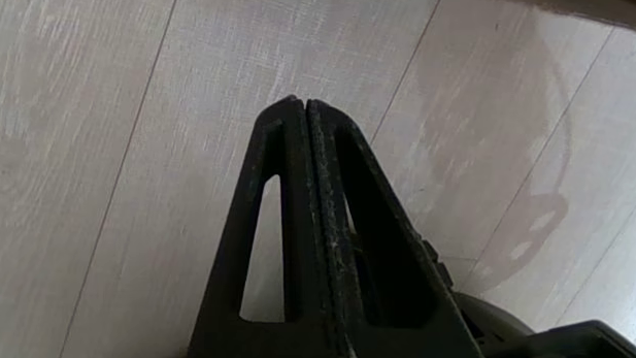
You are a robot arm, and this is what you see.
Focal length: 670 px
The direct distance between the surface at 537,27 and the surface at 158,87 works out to 31 cm.
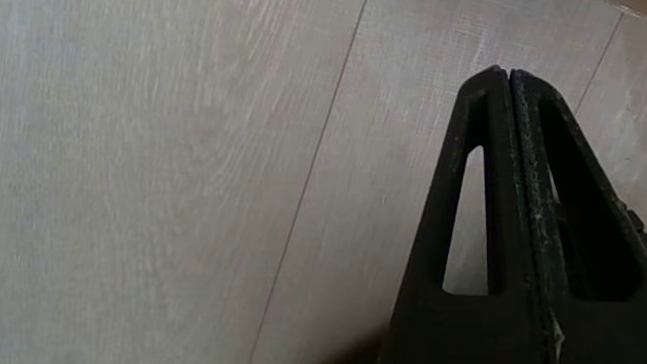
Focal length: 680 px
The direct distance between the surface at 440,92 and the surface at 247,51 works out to 13 cm.
